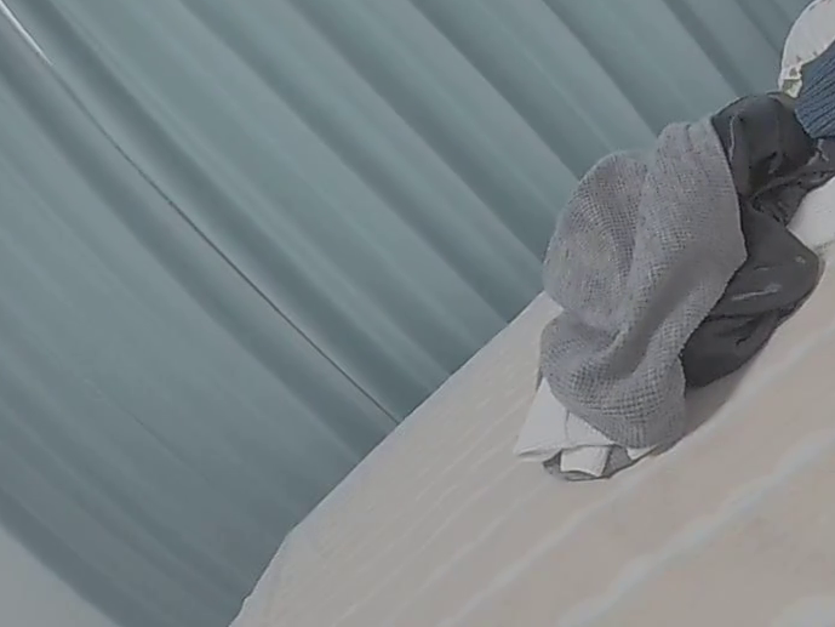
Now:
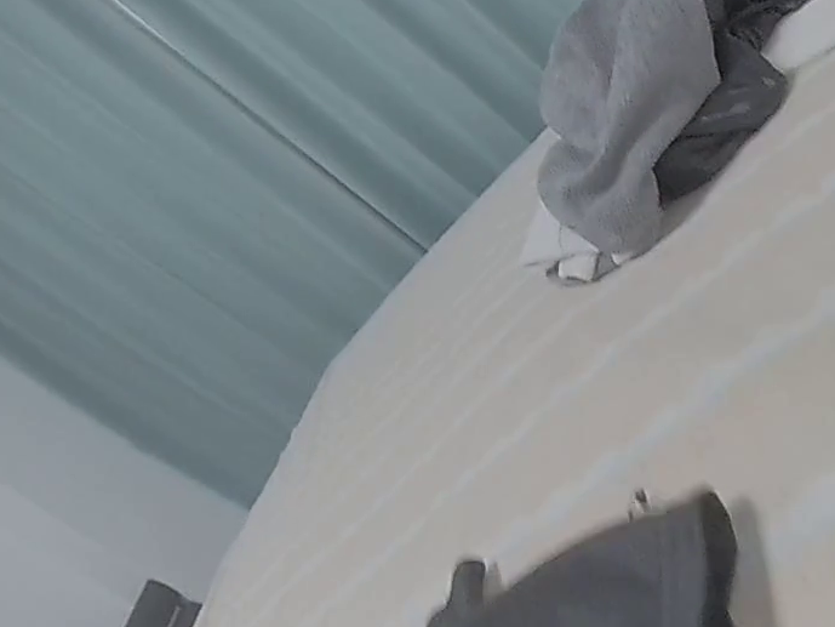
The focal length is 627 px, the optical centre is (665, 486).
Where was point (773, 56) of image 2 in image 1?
[800, 233]
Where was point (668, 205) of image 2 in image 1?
[694, 394]
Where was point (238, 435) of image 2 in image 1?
[191, 599]
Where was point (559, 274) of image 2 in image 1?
[561, 467]
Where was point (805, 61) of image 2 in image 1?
[833, 238]
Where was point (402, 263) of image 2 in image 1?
[375, 434]
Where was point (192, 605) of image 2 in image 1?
out of view
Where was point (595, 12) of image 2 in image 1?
[610, 180]
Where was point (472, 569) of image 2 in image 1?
out of view
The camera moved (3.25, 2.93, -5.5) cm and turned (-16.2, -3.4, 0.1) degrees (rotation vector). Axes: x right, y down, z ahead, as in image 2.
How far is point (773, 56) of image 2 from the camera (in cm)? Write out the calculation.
Match in image 1: (800, 233)
Lens distortion: too large to triangulate
Depth ≈ 36.5 cm
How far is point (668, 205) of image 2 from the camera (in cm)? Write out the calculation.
Match in image 1: (694, 394)
Lens distortion: too large to triangulate
Depth ≈ 37.4 cm
